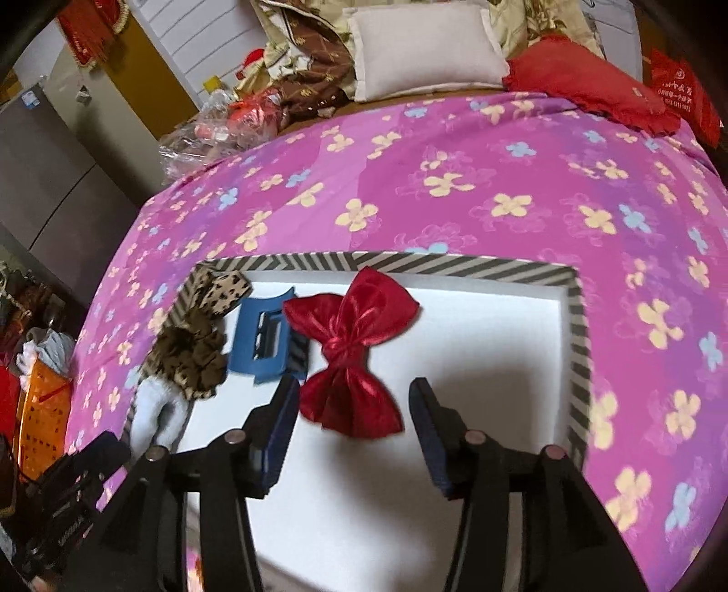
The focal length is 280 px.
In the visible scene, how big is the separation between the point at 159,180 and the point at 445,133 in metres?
1.603

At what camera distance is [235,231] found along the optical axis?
33.9 cm

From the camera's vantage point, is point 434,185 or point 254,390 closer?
point 254,390

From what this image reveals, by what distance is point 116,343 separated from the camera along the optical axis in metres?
0.338

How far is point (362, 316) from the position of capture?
17.4 cm

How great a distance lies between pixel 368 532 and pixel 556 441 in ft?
0.385

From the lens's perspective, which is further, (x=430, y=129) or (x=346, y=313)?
(x=430, y=129)

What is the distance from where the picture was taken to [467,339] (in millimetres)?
161

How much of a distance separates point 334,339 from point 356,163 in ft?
0.762

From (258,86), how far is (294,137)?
427 millimetres

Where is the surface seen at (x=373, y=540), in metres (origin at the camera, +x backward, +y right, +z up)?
(-0.118, 0.012, -0.130)

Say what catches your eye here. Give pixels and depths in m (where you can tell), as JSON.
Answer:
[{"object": "orange basket", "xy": [41, 415]}, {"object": "red bow", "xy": [355, 351], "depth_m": 0.167}, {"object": "blue clip", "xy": [262, 337], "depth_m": 0.190}]

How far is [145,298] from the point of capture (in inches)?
14.29

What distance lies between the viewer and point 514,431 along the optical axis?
0.409ft

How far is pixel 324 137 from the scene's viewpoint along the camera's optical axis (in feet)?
1.344

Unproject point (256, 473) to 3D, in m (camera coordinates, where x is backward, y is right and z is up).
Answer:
(-0.068, -0.027, -0.047)

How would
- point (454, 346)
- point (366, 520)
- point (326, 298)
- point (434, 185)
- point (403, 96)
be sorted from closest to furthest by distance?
point (366, 520)
point (454, 346)
point (326, 298)
point (434, 185)
point (403, 96)

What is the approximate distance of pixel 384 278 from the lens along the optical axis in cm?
17.8
